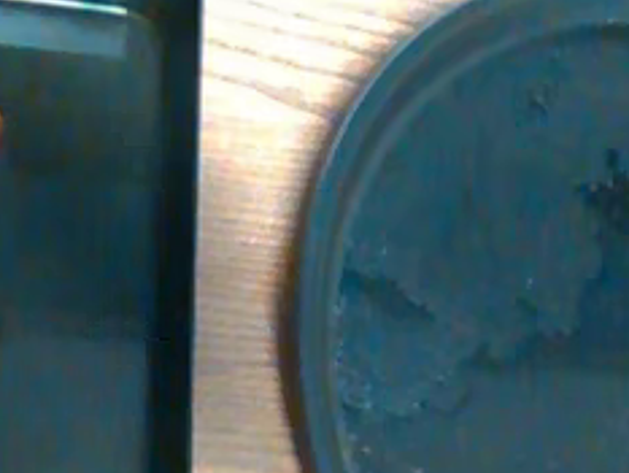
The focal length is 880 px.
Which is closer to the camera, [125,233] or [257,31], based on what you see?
[125,233]

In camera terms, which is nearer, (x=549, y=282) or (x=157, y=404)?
(x=157, y=404)

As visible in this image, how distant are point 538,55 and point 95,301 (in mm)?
217

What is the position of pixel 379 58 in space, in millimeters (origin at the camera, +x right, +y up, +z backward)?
(24, 71, -372)

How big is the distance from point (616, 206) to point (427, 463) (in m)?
0.139

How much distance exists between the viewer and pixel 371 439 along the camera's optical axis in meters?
0.299

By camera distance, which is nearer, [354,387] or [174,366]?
[174,366]

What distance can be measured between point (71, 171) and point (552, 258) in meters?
0.185

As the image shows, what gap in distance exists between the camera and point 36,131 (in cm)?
30.7

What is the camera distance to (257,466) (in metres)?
0.286

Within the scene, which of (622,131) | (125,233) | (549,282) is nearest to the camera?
(125,233)

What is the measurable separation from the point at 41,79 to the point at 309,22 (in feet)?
0.370

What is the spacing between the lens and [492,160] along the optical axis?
14.34 inches

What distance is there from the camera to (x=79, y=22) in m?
0.330

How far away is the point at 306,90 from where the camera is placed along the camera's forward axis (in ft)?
1.164

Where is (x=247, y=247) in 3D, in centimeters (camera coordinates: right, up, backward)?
(-2.5, -0.4, -31.8)

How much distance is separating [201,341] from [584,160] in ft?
0.587

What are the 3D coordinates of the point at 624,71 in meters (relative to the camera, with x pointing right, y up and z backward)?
(0.129, 0.068, -0.405)

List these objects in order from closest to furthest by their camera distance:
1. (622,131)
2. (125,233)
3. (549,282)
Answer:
(125,233)
(549,282)
(622,131)

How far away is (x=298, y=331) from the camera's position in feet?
1.010

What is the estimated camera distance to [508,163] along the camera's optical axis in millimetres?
366

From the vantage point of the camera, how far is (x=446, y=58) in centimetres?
37.0

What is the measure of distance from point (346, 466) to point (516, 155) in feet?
0.490
